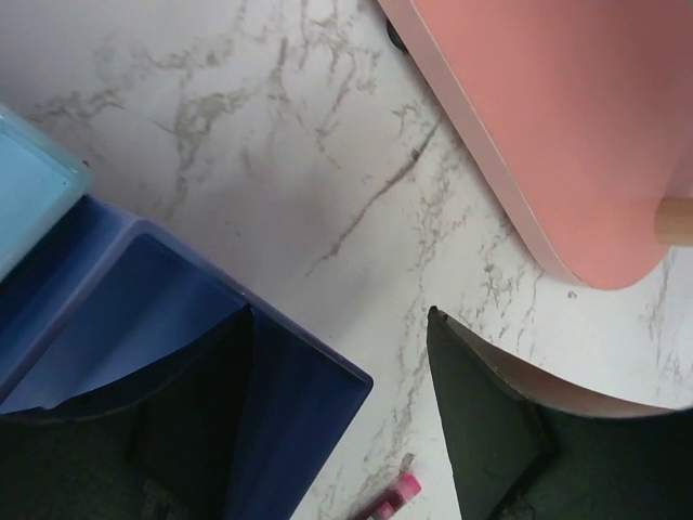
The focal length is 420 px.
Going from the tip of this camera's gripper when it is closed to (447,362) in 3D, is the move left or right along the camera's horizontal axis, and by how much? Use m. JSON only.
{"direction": "right", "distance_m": 0.031}

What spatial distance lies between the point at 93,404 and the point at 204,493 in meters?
0.04

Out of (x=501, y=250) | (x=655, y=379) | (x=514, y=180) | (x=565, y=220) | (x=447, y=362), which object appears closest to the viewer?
(x=447, y=362)

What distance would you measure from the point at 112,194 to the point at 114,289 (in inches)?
1.25

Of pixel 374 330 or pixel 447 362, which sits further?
pixel 374 330

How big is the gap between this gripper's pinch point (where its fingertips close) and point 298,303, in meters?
0.03

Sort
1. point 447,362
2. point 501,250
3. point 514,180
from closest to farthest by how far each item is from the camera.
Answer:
point 447,362 → point 514,180 → point 501,250

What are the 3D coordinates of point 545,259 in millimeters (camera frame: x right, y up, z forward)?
(106, 1, 224)

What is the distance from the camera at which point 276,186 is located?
0.17 metres

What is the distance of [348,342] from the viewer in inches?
7.53

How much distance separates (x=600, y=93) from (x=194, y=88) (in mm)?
200

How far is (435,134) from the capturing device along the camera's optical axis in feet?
0.66

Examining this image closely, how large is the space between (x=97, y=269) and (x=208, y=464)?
0.05m

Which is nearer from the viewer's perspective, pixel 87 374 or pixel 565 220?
pixel 87 374

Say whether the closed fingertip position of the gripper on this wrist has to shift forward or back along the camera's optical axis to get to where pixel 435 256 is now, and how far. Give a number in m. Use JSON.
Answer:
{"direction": "forward", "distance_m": 0.062}

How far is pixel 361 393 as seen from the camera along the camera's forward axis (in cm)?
15.1

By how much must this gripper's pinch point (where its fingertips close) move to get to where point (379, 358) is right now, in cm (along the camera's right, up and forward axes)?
(1.9, -2.5, 5.2)

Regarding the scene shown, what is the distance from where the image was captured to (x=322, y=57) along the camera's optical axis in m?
0.17

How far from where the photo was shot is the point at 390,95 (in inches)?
7.35

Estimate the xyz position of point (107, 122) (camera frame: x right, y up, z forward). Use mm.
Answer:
(-76, 44, 135)

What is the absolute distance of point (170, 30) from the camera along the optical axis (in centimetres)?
14.1

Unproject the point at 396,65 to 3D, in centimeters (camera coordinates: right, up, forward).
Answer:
(2.3, 8.6, 18.6)

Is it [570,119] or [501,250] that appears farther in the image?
[501,250]

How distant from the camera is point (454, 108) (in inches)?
7.16

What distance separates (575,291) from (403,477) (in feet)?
0.53

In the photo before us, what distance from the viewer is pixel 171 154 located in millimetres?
146

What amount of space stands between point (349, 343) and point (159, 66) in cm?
13.1
